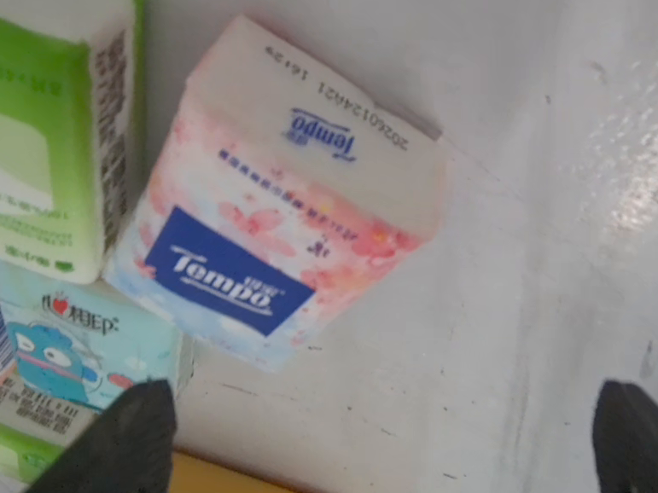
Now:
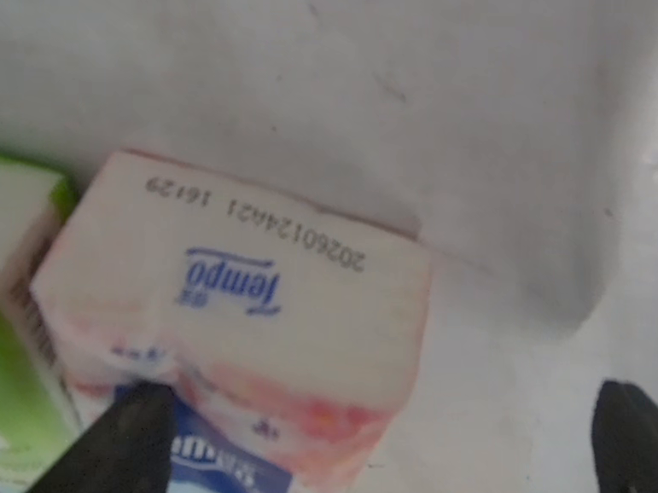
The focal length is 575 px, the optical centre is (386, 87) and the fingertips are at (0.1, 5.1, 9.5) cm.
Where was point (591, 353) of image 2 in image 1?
[514, 235]
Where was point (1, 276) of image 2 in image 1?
[95, 38]
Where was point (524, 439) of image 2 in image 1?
[447, 326]
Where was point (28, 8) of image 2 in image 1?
out of view
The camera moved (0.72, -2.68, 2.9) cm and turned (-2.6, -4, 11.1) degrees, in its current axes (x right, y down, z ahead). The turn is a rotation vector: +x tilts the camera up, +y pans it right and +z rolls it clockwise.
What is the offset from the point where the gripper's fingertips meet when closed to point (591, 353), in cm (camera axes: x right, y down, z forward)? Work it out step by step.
Same point in image 1: (514, 235)
Lens distortion: small
Without the rotation = (514, 235) rotated by (2.6, 4, -11.1) degrees = (579, 179)
Shift in y = 179 - 353 = -174 px
Pixels from centre = 179 - 87 = 92 px
Depth = (focal length * move down - pixels from centre * move ahead) / shift = (575 * (-2.68) - 92 * 2.9) / (-174) = (-1541 - 266.8) / (-174) = -1807.8 / (-174) = 10.4 cm
Right of the camera ~ 3.7 cm
Down from the camera ~ 4.5 cm
From the fingertips = (right, down, depth) - fingertips = (3.7, 4.5, 10.4) - (0.1, 5.1, 9.5) = (3.6, -0.6, 0.9) cm
Between the fingers? maybe
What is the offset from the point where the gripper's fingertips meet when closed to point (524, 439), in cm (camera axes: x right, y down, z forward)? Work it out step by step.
Same point in image 1: (447, 326)
Lens distortion: small
Without the rotation = (447, 326) rotated by (2.6, 4, -11.1) degrees = (529, 279)
Shift in y = 279 - 439 = -160 px
Pixels from centre = 279 - 87 = 192 px
Depth = (focal length * move down - pixels from centre * move ahead) / shift = (575 * (-2.68) - 192 * 2.9) / (-160) = (-1541 - 556.8) / (-160) = -2097.8 / (-160) = 13.1 cm
Right of the camera ~ 3.2 cm
Down from the camera ~ 7.5 cm
From the fingertips = (right, down, depth) - fingertips = (3.2, 7.5, 13.1) - (0.1, 5.1, 9.5) = (3.1, 2.4, 3.6) cm
Between the fingers? no
